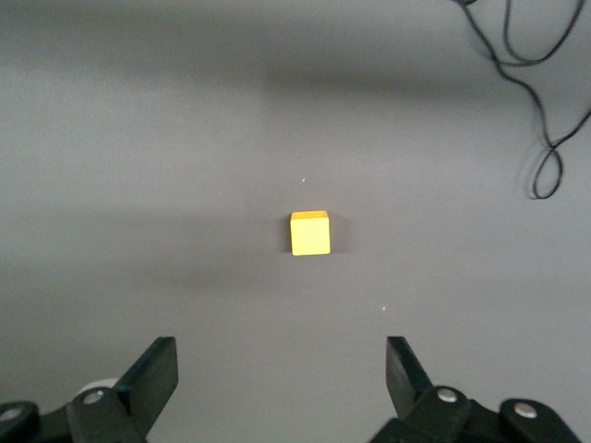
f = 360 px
Quick one: depth of pixel [544, 324] in cm? Answer: It's roughly 56.1 cm from the lens.
i need the depth for pixel [339, 27]
Answer in cm. Answer: I'd estimate 46.8 cm.
distance from pixel [547, 219] to pixel [339, 27] in cm? Answer: 40.6 cm or so.
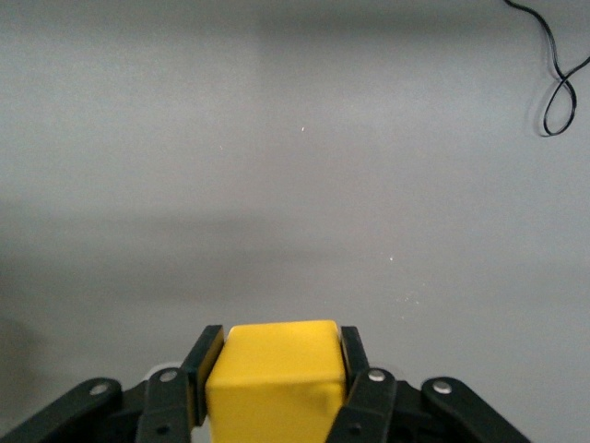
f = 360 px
Quick one: depth of pixel [456, 137] in cm? Answer: It's roughly 49.7 cm from the lens.
i need the depth for pixel [29, 194]
Answer in cm. Answer: I'd estimate 55.2 cm.
distance from pixel [29, 194] to pixel [220, 198] in cm? Answer: 30.4 cm or so.
